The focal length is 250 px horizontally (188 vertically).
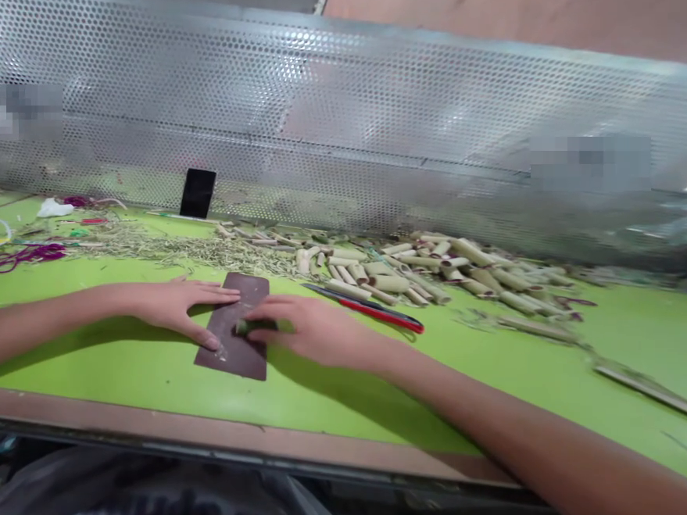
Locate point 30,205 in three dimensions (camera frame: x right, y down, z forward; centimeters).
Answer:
(-68.6, -16.8, 33.0)

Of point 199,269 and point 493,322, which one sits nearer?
point 199,269

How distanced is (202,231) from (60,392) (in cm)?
46.3

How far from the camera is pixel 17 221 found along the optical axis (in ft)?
0.845

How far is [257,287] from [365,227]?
1.801 ft

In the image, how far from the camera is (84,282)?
0.233 m

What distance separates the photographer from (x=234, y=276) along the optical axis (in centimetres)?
40.6

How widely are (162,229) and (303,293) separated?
14.12 inches

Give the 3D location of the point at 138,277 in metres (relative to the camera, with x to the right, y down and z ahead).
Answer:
(-0.287, 0.045, 0.296)

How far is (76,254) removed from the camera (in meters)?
0.272

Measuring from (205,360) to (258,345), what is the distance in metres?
0.073

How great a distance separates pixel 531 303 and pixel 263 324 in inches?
20.70

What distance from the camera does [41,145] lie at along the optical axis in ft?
1.464

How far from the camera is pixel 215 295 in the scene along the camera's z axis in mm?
305

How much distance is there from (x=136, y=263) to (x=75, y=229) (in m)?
0.194

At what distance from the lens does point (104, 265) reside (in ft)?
0.921

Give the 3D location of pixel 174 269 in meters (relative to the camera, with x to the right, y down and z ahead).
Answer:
(-0.257, 0.030, 0.350)

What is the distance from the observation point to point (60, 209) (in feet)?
1.085

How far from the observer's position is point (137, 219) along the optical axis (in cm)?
46.2
